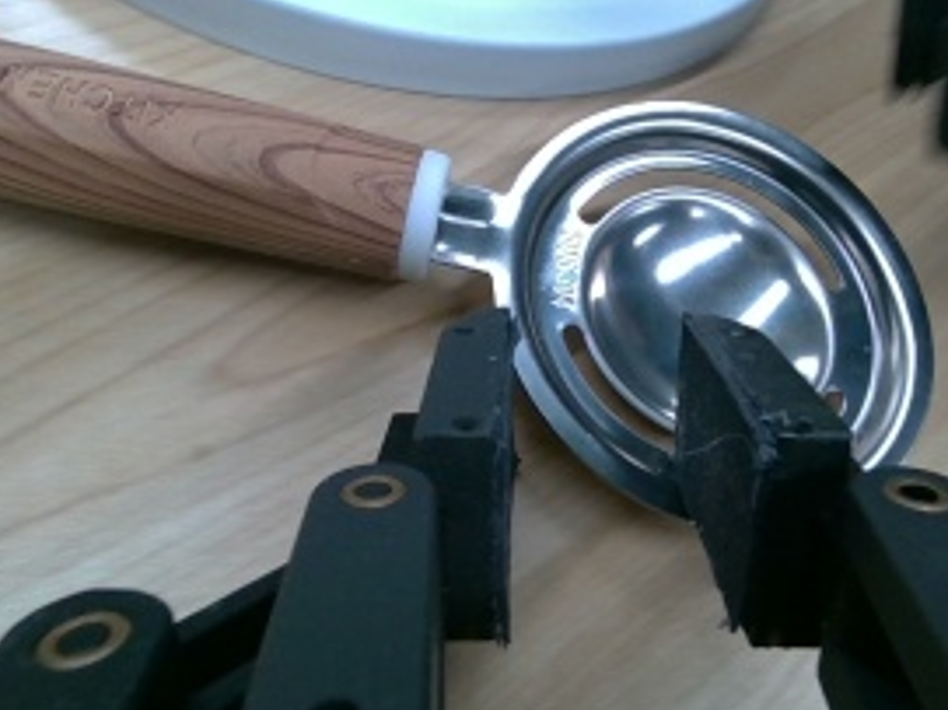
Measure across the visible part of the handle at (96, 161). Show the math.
Actual span ≈ 2.0 cm
Opposite edges: (84, 216), (117, 72)
Span in pixels = √((117 − 84)² + (216 − 72)²) = 148 px
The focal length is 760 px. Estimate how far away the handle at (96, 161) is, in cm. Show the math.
Depth = focal length × actual span / span in pixels = 760 × 2.0 / 148 = 10.3 cm
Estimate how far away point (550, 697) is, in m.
0.097
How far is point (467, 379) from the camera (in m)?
0.079
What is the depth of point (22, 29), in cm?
12.3
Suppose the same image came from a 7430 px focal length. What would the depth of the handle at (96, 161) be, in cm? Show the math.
Depth = focal length × actual span / span in pixels = 7430 × 2.0 / 148 = 100.4 cm
